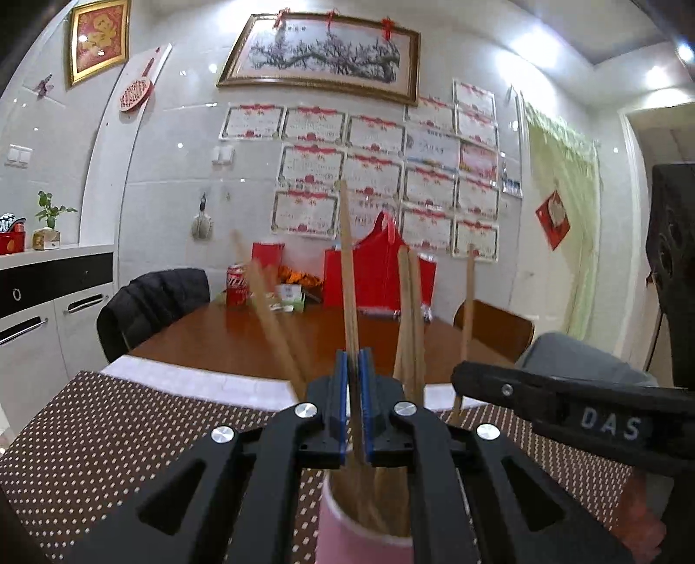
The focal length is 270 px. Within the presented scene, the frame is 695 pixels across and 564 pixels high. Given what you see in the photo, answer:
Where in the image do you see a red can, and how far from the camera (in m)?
(237,286), 0.753 m

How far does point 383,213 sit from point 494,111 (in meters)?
0.98

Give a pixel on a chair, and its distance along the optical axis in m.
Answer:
(148,304), 0.545 m

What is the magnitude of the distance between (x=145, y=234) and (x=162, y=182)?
0.835ft

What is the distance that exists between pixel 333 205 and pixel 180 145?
2.626 feet

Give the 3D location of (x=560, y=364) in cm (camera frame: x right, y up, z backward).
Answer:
(51.3, -18.0, -48.5)

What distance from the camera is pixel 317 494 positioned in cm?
19.0

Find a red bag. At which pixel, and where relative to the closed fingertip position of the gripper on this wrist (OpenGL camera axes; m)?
[378,278], offset (0.102, 0.078, -0.814)

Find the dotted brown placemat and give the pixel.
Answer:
[109, 434]

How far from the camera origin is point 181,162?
936mm

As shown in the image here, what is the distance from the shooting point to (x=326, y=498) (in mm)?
96

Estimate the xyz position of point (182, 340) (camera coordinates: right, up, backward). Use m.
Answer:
(-0.339, -0.102, -0.459)

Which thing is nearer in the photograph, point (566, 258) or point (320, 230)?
point (320, 230)

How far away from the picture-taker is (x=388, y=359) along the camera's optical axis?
0.54m

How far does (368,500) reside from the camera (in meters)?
0.10

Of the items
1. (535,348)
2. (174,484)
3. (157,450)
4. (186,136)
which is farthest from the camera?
(186,136)

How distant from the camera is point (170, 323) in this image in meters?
0.61

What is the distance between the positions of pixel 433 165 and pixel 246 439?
127.1cm

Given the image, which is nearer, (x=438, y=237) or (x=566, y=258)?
(x=438, y=237)

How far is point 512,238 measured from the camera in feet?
4.00

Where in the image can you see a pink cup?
[361, 540]

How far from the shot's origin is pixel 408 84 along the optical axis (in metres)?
0.99
